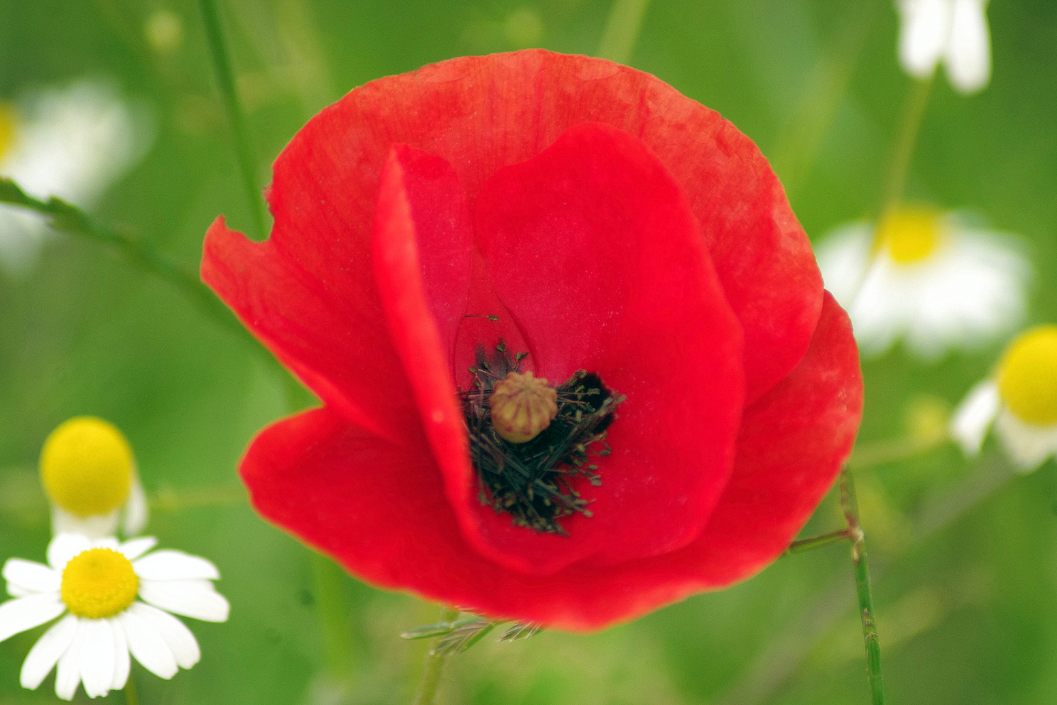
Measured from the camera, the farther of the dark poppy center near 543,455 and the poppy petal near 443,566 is the dark poppy center.
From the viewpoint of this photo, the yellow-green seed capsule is 16 cm away.
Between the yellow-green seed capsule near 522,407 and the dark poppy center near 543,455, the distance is 1 cm.
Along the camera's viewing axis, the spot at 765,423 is 16 cm out.
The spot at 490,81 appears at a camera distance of 16 cm.
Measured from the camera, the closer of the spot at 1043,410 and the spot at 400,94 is the spot at 400,94.
